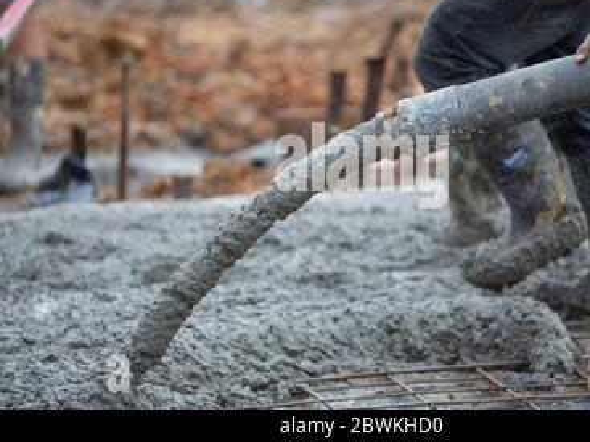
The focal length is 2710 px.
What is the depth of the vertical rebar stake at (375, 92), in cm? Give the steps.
Edges: (375, 56), (370, 118)
Real size ≈ 27.0 cm
Size in pixels = √((375 − 370)² + (118 − 56)²) = 62 px
Distance from the camera = focal length × real size / size in pixels = 2710 × 27.0 / 62 = 1180.2 cm
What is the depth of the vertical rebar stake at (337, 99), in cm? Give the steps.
Edges: (334, 69), (329, 137)
Real size ≈ 30.6 cm
Size in pixels = √((334 − 329)² + (137 − 69)²) = 68 px
Distance from the camera = focal length × real size / size in pixels = 2710 × 30.6 / 68 = 1219.5 cm
